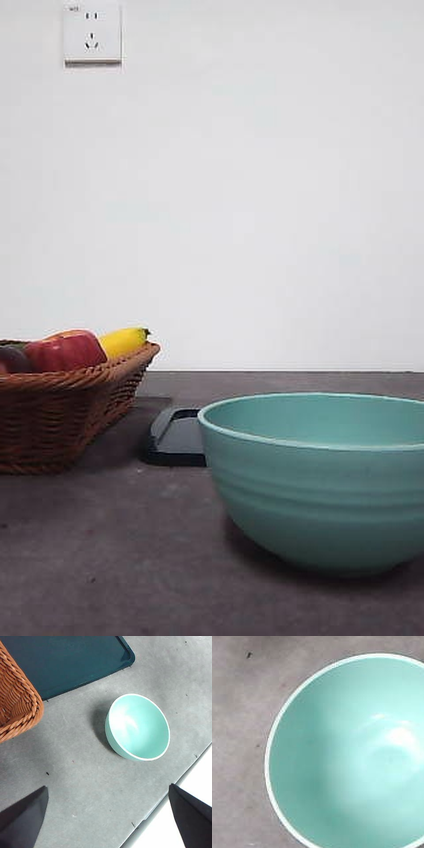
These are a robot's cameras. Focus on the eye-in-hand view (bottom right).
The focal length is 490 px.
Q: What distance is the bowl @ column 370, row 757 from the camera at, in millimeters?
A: 328
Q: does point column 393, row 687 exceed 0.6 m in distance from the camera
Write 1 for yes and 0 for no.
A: 0
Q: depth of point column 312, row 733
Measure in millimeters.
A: 321
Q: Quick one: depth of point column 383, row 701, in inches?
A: 12.6
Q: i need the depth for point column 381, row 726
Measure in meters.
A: 0.328
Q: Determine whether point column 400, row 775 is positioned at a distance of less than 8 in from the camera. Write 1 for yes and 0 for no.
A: 0
